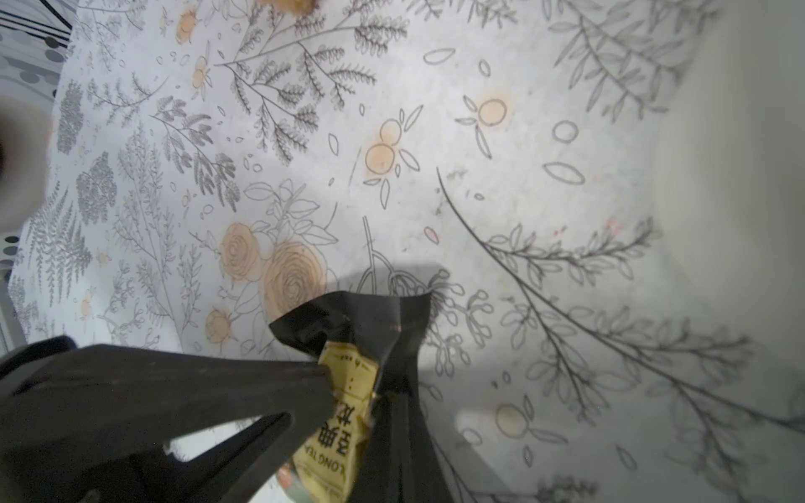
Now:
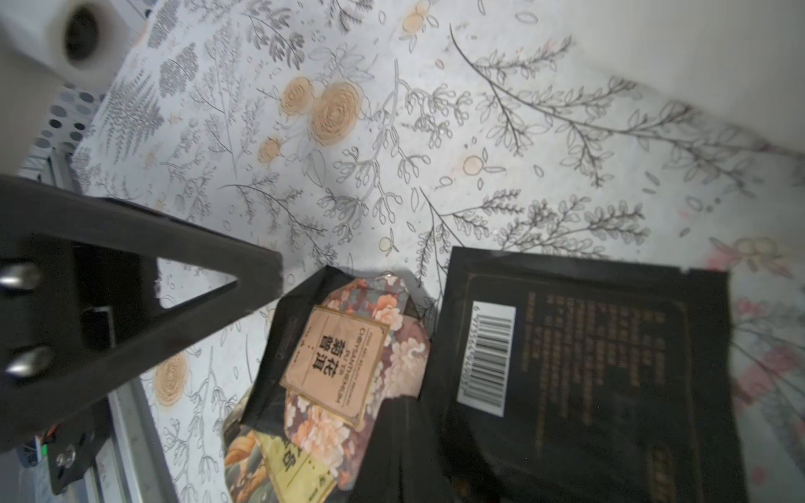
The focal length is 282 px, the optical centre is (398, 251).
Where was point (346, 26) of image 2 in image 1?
[287, 152]
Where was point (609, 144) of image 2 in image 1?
[758, 441]
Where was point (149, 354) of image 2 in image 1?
moved
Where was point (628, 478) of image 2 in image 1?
out of view
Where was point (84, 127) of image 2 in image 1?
[18, 239]
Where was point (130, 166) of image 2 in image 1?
[67, 312]
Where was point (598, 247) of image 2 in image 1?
out of view
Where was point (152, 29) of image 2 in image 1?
[59, 127]
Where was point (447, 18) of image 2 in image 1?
[432, 157]
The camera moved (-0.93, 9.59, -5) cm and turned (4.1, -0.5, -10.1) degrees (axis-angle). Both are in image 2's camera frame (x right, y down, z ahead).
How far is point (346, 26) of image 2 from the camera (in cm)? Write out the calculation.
Same point in image 1: (287, 152)
Lens distortion: small, but non-square pixels can throw off triangulation
Estimated depth: about 18.5 cm
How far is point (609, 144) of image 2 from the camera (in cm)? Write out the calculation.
Same point in image 1: (758, 441)
Lens distortion: small, but non-square pixels can throw off triangulation
Estimated depth: about 10.9 cm
